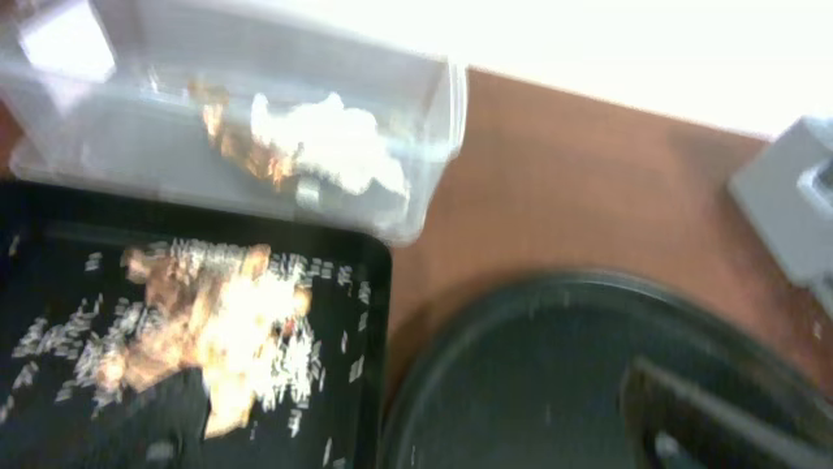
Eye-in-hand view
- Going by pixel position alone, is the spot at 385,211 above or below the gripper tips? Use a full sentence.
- In the image, the spot at 385,211 is above the gripper tips.
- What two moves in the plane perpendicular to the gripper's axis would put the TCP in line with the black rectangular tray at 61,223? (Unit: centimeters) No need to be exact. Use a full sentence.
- Aligning the claw with the black rectangular tray at 61,223 in the tool frame takes 25cm left and 5cm down.
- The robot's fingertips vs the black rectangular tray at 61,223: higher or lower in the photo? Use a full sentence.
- The robot's fingertips are lower in the photo.
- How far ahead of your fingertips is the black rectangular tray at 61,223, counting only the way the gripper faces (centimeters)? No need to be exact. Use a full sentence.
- Projected onto the approach axis, the distance from the fingertips to the black rectangular tray at 61,223 comes to 20cm.
